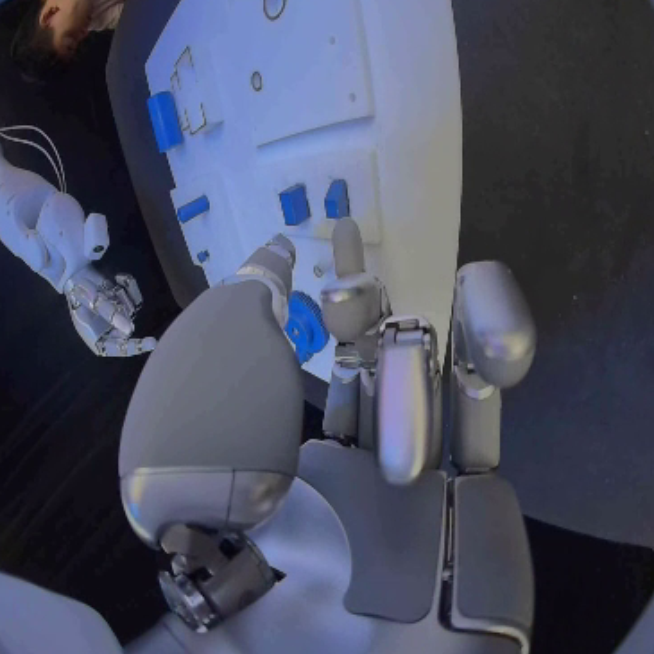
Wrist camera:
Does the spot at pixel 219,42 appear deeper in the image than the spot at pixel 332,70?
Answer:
Yes
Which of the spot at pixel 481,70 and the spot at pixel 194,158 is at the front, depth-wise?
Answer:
The spot at pixel 481,70
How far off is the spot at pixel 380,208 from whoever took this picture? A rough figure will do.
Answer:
148 millimetres
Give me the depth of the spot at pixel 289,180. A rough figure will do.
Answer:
170 millimetres
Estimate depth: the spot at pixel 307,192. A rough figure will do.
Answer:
167 millimetres
